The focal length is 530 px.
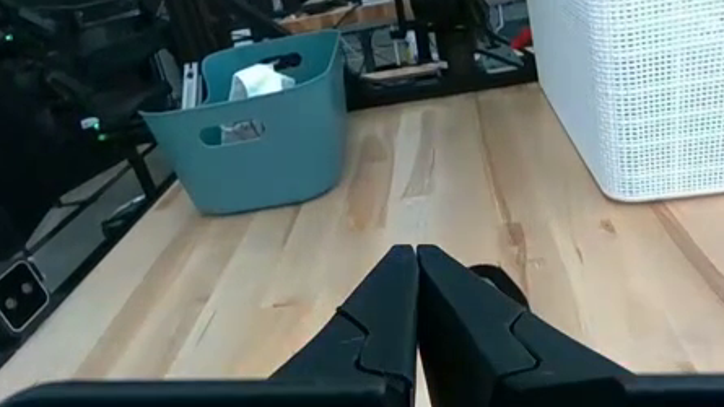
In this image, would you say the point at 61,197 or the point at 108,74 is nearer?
the point at 108,74

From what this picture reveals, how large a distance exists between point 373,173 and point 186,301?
23.1cm

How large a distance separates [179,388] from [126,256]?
0.52m

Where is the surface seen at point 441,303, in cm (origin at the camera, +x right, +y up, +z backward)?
(1.2, -1.5, -8.1)

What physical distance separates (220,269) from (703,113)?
38.8cm

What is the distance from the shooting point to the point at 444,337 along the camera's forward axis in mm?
81

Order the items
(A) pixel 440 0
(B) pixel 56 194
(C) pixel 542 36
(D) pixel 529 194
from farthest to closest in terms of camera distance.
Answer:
(B) pixel 56 194, (A) pixel 440 0, (C) pixel 542 36, (D) pixel 529 194

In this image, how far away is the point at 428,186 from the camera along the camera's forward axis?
507 millimetres

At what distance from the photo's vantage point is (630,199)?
40.4cm

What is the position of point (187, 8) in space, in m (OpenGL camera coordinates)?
(-0.234, 0.263, -0.713)

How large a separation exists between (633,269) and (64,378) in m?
0.39

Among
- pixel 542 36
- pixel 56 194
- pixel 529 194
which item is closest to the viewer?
pixel 529 194

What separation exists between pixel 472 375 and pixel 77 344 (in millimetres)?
410

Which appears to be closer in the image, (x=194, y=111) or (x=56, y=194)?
(x=194, y=111)

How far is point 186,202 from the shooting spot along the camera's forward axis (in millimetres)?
598

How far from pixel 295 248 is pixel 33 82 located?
59.1cm

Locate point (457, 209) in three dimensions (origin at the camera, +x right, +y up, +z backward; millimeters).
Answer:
(83, -5, -458)

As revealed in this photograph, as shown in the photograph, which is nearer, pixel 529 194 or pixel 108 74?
pixel 529 194

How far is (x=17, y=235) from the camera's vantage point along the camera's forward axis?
2.67 metres

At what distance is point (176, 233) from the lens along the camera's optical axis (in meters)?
0.54

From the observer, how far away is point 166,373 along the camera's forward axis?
352mm

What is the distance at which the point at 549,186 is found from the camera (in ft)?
1.51

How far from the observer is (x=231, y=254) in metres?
0.47
